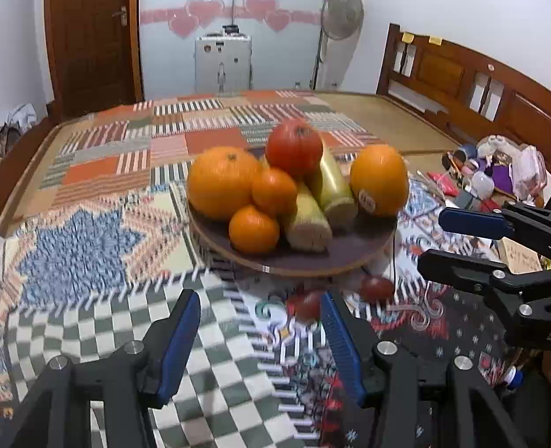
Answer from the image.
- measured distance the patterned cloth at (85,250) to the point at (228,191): 149mm.
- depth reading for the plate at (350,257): 198mm.
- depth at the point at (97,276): 187mm.
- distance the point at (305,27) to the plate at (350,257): 2268mm.
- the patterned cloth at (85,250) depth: 205mm.
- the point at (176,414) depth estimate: 120mm.
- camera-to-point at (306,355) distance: 157mm.
